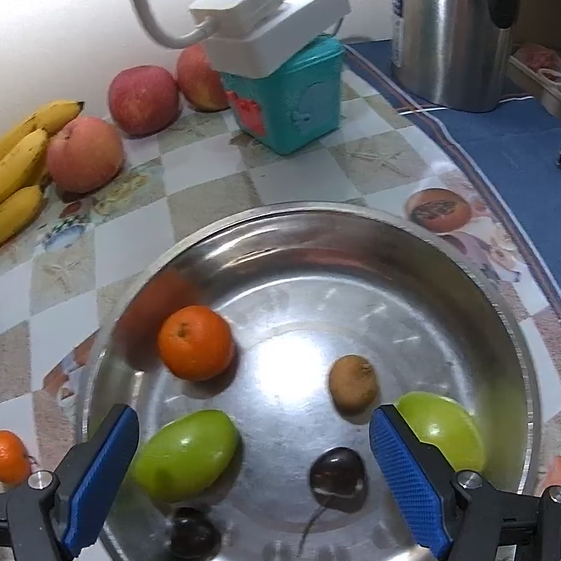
1. To widen the gap between the dark fruit at pixel (194, 535) and the small brown round fruit at pixel (353, 378) by moving only the small brown round fruit at pixel (353, 378), should it be shoved left or right in the image?
Right
2. In a horizontally flipped copy of this photo, is the dark fruit at pixel (194, 535) to the left or right of the small brown round fruit at pixel (353, 378)?
Right
